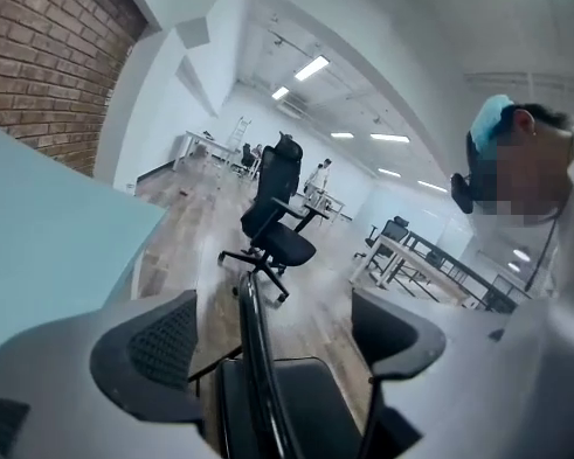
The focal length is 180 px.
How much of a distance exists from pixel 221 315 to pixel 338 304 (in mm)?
1258

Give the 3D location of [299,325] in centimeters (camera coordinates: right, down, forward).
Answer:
(10.2, 73.7, 130.0)

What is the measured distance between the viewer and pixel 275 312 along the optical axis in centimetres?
130.2

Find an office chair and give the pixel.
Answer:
(277, 223)

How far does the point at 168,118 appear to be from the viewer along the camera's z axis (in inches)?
71.49

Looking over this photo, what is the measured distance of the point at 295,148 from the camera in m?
1.419

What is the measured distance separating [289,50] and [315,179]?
321.5 cm

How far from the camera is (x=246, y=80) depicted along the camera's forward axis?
436.0 cm

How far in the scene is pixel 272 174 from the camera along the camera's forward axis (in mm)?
1306

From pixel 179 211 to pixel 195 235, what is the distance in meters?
0.435

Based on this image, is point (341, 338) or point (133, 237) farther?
point (341, 338)

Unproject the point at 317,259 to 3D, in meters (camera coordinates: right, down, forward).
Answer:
(0.446, 0.451, 2.606)

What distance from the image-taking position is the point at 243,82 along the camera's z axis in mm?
4379

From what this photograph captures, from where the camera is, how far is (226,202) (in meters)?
2.752

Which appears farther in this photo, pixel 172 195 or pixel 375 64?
pixel 172 195

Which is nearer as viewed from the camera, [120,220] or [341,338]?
[120,220]

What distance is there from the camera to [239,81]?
435.2cm

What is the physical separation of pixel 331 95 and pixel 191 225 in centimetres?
494.8
